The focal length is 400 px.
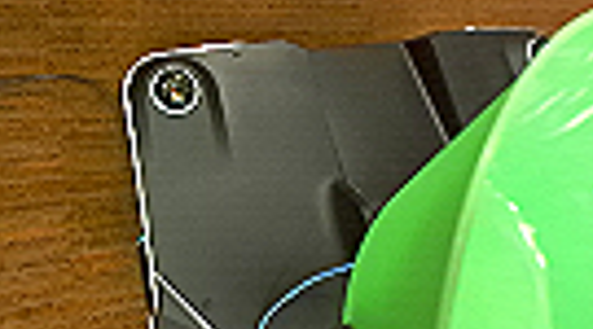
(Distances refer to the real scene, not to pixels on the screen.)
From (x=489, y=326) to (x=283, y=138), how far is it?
13.10 inches

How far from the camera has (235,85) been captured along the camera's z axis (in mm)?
475

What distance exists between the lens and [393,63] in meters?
0.60

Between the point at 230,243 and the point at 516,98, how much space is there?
1.118ft

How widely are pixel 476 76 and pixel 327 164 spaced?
27.2 centimetres

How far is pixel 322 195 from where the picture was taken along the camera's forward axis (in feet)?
1.50

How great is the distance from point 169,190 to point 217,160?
2.42 inches

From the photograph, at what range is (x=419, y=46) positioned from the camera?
59.1 centimetres

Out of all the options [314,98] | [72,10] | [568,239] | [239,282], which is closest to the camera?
[568,239]

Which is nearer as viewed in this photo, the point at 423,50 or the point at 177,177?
the point at 177,177

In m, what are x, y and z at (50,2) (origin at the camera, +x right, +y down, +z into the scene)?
(-0.372, -0.246, 0.600)

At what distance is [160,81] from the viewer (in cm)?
44.4

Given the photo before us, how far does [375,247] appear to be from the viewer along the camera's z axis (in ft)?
0.47

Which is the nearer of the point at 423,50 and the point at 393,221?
the point at 393,221

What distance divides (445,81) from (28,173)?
0.57 metres

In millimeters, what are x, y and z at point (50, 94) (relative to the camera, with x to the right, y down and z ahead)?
(-323, -92, 519)

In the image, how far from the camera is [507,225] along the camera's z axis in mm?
175

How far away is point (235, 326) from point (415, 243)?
317 millimetres

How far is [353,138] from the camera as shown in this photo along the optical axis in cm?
53.1

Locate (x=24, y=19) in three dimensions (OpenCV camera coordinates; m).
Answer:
(-0.411, -0.219, 0.597)

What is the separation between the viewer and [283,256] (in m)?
0.42

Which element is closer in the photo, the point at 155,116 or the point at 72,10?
the point at 155,116

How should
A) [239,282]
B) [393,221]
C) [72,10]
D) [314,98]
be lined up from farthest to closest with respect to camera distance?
[72,10] > [314,98] > [239,282] > [393,221]
